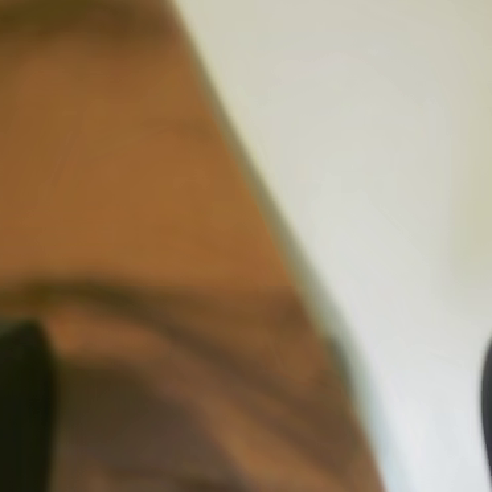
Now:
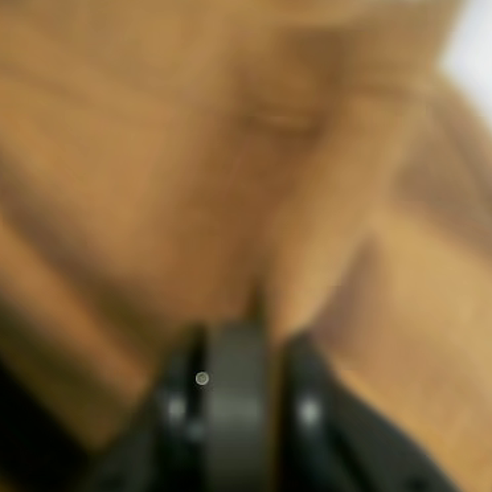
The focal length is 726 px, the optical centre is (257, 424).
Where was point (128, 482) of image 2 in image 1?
on the gripper
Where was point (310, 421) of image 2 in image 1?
moved
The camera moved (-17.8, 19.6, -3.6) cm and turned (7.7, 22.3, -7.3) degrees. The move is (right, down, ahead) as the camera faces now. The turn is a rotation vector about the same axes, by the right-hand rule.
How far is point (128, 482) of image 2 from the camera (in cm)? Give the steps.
Same point in image 1: it moves with the camera, so can't triangulate
Estimated depth ≈ 8.4 cm
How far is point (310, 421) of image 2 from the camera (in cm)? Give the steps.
Same point in image 1: it moved, so can't triangulate
Estimated depth ≈ 9.4 cm
